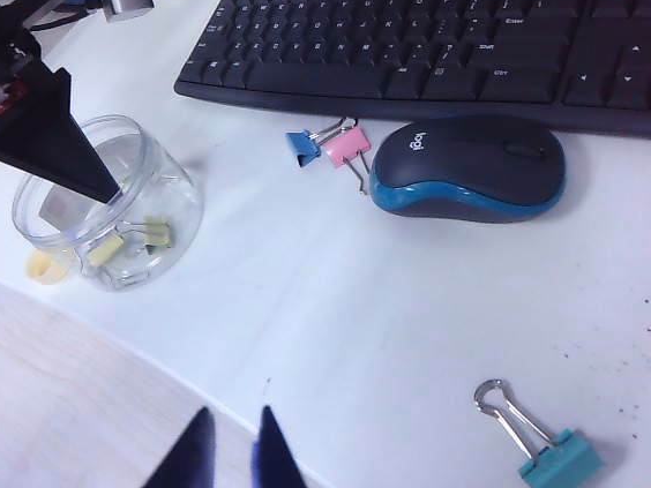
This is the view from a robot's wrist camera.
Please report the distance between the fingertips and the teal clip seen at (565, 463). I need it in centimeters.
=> Approximately 15.5 cm.
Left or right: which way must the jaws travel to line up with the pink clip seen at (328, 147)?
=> Right.
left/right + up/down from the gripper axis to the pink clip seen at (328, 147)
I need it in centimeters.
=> 3.0 cm right / 6.2 cm down.
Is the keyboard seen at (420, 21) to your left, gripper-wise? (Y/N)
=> N.
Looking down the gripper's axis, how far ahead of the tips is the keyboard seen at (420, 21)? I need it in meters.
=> Approximately 0.295 m.
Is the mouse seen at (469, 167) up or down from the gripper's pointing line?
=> Down.
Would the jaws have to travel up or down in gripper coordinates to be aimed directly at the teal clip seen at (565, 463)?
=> Down.
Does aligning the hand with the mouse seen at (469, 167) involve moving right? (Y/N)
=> Y.
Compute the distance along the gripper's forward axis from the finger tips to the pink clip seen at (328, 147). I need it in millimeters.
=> Approximately 250 mm.
